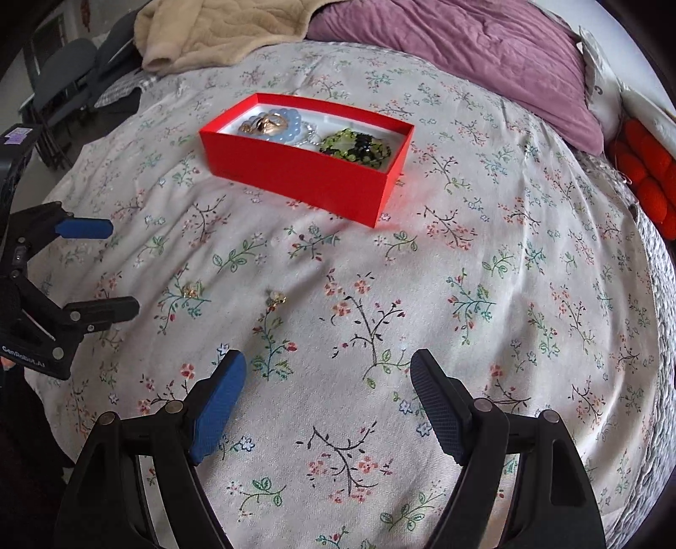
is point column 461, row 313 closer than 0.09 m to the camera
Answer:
Nope.
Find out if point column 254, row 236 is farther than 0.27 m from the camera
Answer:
Nope.
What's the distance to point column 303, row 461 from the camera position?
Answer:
0.122 m.
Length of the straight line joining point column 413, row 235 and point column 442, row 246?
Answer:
0.026 m.
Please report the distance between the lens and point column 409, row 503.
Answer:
0.108 m.
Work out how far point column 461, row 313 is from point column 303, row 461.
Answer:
0.143 m.
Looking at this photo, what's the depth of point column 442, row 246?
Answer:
0.194 m.
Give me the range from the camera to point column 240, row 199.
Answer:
0.212 m.
